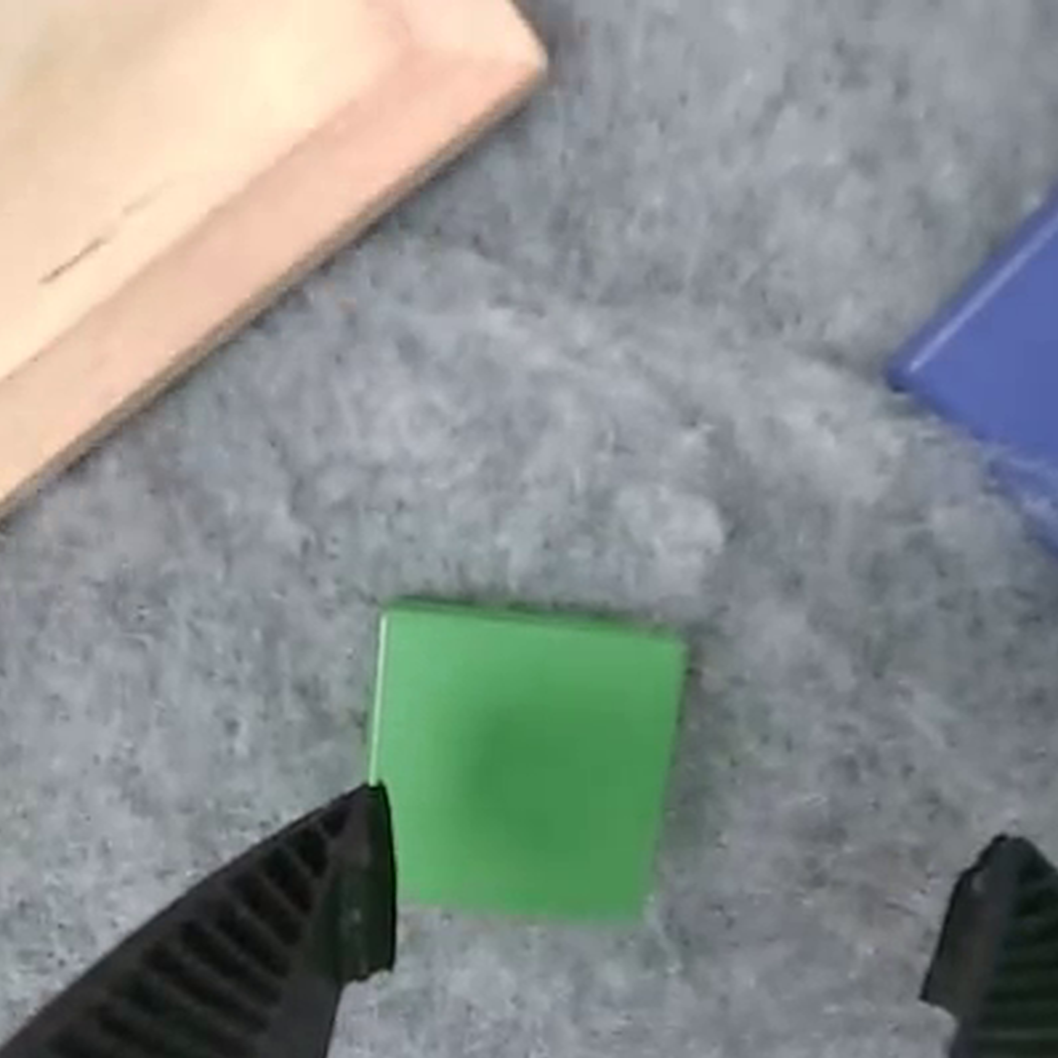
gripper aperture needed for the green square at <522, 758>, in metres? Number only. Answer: 0.036
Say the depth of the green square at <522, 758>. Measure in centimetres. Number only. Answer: 14.3
